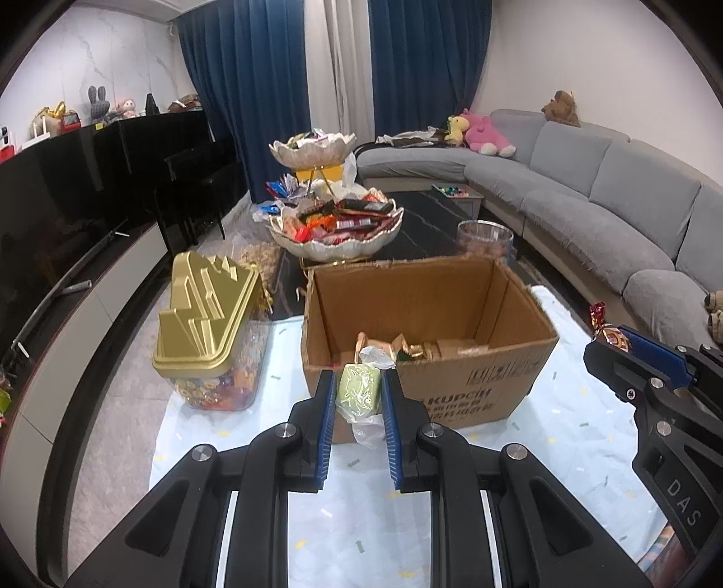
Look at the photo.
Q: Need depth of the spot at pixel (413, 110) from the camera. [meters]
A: roughly 2.084 m
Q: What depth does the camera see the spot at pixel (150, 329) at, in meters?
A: roughly 1.115 m
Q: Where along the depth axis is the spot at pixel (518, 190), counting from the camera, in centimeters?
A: roughly 115.2 cm
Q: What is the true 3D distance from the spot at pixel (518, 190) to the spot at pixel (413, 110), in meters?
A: roughly 1.584 m
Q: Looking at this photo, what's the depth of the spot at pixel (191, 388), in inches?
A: roughly 11.9 in
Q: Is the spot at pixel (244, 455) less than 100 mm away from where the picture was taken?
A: yes
